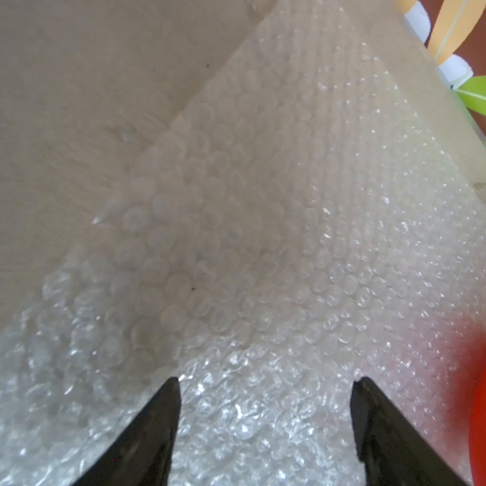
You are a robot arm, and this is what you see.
The gripper-frame move from the fingertips to the bubble wrap sheet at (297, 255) is 1.3 cm to the right, 2.3 cm up and 5.1 cm forward.
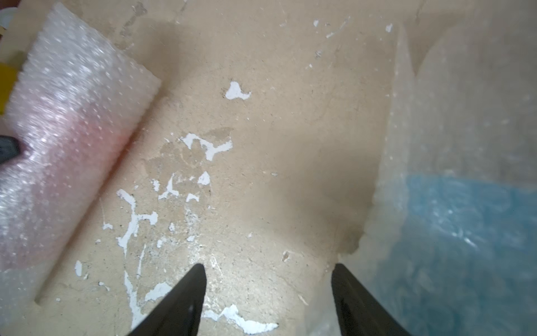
The gripper-frame move from the fingertips to the bubble wrap at (82, 93) is 17.4 cm to the left, 6.7 cm up and 12.1 cm forward.
